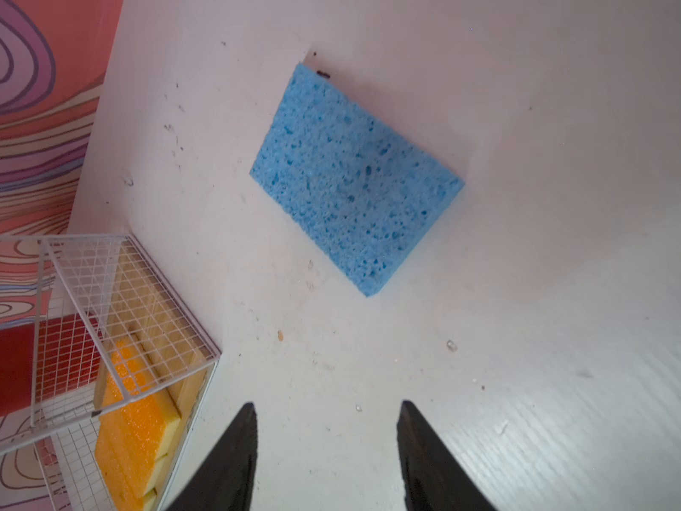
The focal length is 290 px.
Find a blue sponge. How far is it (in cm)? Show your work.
Location: (365, 192)
Endpoints: (301, 227), (383, 122)
Apparent span = sqrt((383 - 301)^2 + (227 - 122)^2) = 133 px
Physical span: about 7.6 cm
Depth = focal length * physical span / apparent span = 290 * 7.6 / 133 = 16.6 cm
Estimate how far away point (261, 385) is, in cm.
24.5
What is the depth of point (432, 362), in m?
0.163
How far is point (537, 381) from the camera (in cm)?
13.6
